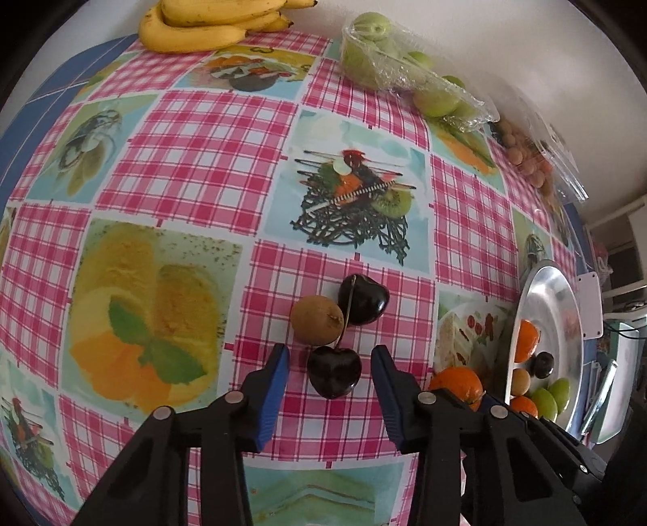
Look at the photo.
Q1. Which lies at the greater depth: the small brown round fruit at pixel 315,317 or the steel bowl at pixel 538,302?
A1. the steel bowl

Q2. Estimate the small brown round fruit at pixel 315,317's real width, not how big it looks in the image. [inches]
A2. 1 inch

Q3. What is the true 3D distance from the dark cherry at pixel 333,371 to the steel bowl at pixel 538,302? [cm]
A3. 26 centimeters

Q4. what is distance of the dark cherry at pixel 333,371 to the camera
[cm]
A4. 11 centimeters

